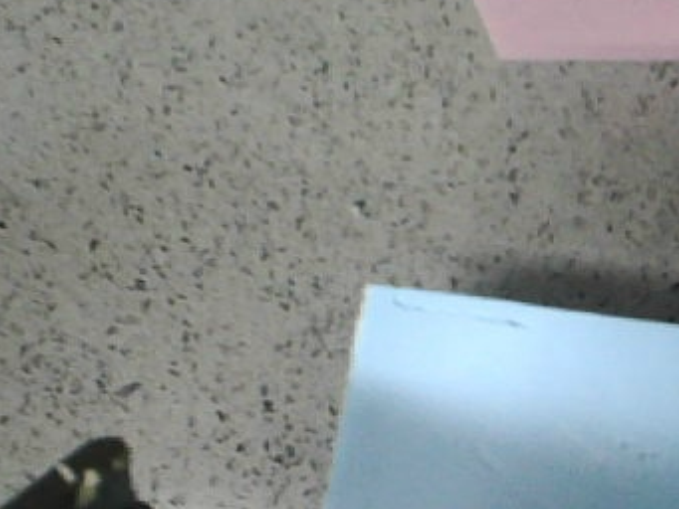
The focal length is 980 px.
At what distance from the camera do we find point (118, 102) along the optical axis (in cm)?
25.6

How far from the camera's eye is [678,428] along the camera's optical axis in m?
0.146

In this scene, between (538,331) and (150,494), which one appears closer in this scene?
(538,331)

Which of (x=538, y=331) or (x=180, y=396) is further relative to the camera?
(x=180, y=396)

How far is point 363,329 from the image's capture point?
16.4cm

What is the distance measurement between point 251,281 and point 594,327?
10.3cm

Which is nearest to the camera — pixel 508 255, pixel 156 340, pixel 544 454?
pixel 544 454

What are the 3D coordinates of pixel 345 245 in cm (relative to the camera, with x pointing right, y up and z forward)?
(0.1, 0.2, 23.1)

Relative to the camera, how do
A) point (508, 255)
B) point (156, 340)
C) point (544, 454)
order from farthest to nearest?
1. point (156, 340)
2. point (508, 255)
3. point (544, 454)

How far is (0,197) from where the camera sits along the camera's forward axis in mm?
260

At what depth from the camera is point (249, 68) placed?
0.247 metres

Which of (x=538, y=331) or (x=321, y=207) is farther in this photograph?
(x=321, y=207)

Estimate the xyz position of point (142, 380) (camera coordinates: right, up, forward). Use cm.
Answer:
(-4.6, -3.0, 23.9)

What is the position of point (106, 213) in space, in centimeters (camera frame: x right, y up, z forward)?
(-5.7, 1.0, 25.0)

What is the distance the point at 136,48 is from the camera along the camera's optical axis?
0.257 meters

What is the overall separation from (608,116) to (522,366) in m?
0.087

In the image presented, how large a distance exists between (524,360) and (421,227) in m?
0.076

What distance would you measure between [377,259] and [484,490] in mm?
84

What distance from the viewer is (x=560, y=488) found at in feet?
0.490

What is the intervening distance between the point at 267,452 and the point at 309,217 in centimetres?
5.5

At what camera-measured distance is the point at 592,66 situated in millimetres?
222

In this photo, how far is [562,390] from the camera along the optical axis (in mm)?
152

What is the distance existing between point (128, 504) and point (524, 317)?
0.071 meters
